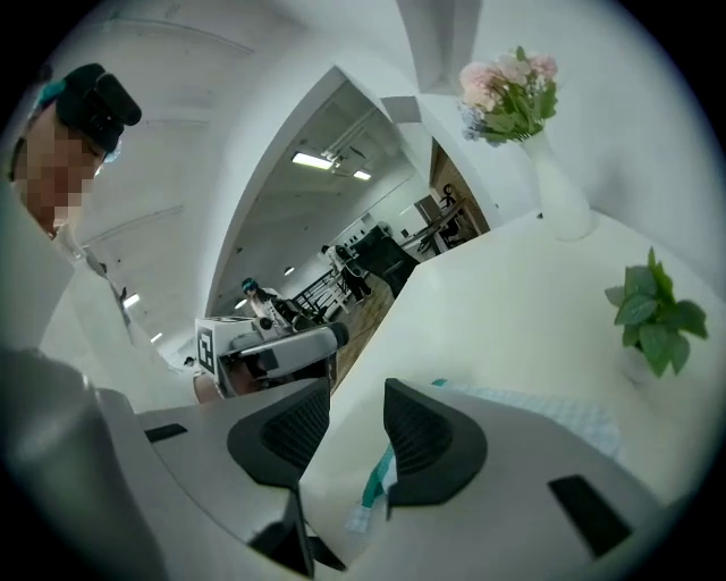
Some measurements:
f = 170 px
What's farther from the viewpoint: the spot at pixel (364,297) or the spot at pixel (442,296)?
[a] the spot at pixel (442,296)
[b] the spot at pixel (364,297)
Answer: b
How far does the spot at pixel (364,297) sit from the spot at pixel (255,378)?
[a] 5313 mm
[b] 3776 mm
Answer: b
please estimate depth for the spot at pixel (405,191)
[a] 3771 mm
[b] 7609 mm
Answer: a
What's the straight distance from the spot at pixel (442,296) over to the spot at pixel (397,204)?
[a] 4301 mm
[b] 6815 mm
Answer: a
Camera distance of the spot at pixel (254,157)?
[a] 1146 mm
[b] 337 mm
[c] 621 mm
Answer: a
